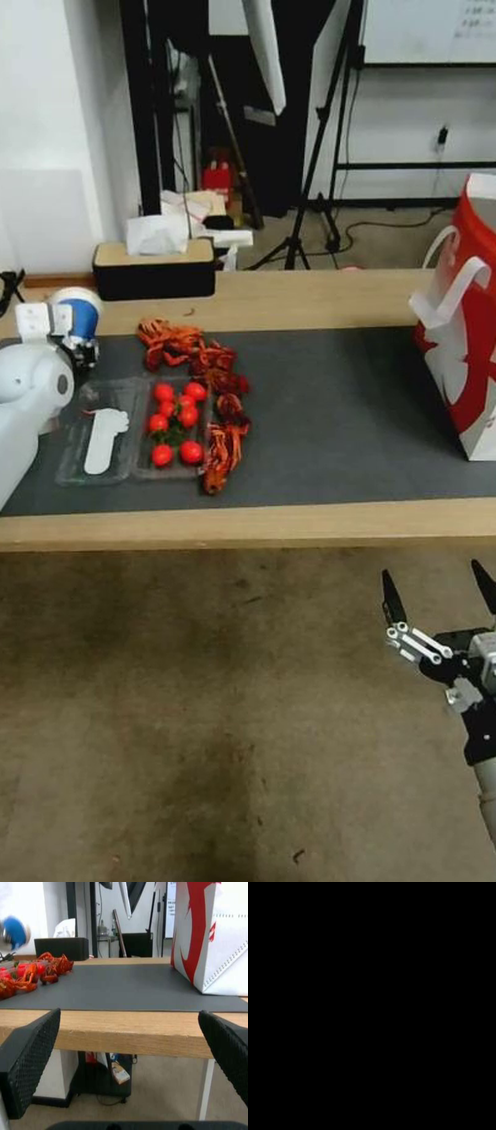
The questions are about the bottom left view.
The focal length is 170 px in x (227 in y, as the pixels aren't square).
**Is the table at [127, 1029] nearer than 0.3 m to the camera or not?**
yes

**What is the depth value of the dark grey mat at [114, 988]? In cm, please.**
33.9 cm

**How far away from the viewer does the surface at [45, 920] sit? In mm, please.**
842 mm

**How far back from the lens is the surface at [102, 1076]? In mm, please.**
1273 mm

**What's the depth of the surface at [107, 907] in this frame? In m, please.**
2.669 m

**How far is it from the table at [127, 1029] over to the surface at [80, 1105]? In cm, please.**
110.1 cm

